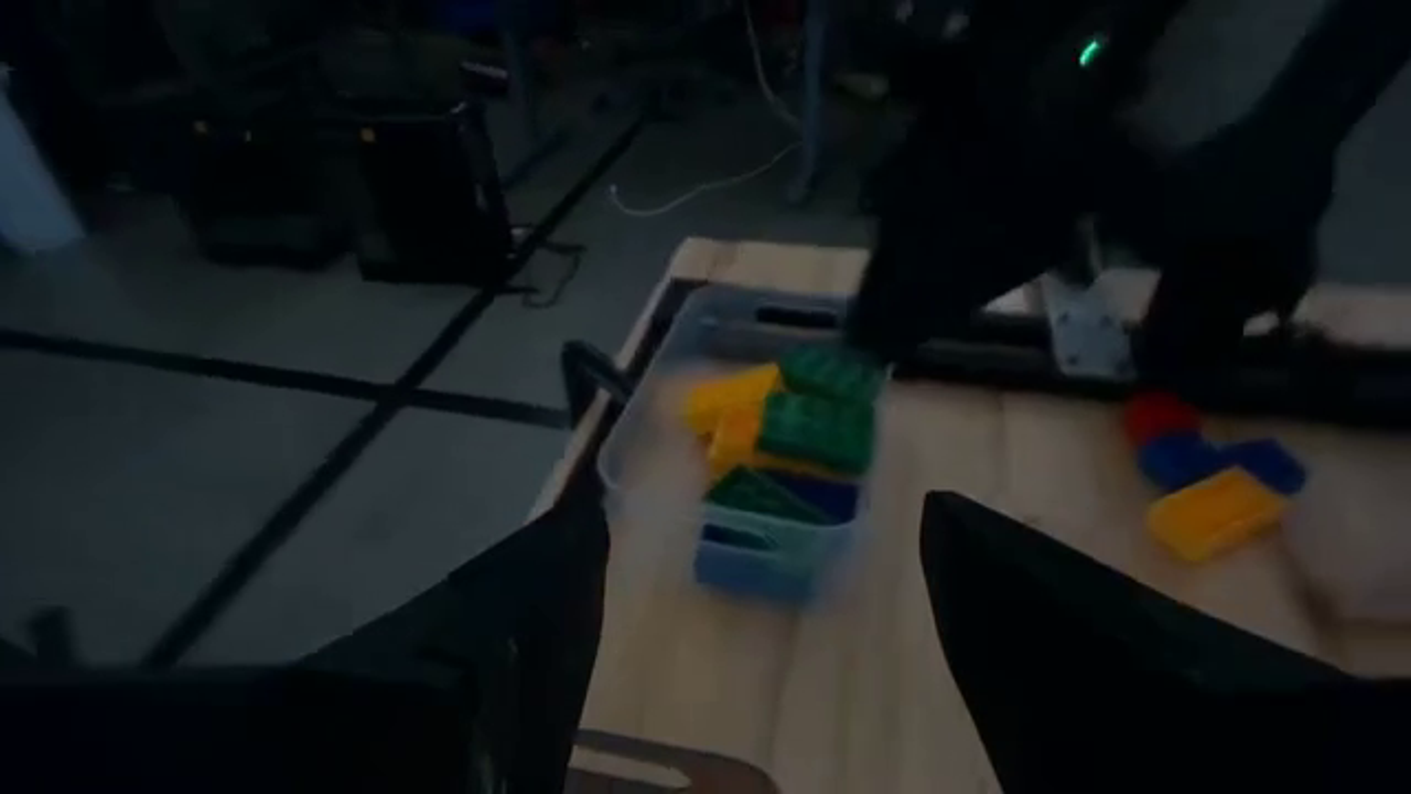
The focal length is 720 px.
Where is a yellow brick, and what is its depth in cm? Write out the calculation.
Pixel: (1226, 508)
Endpoints: (1159, 540), (1270, 490)
Size in pixels = sqrt((1270 - 1159)^2 + (540 - 490)^2) = 122 px
Physical size: about 7.1 cm
Depth = focal length * physical size / size in pixels = 720 * 7.1 / 122 = 41.9 cm
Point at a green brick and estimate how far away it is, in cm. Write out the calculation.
Pixel: (821, 431)
Endpoints: (764, 423), (871, 441)
Size in pixels = sqrt((871 - 764)^2 + (441 - 423)^2) = 109 px
Physical size: about 6.0 cm
Depth = focal length * physical size / size in pixels = 720 * 6.0 / 109 = 39.6 cm
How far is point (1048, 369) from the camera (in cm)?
50.1
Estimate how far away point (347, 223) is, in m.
2.257
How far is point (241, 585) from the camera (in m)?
1.413
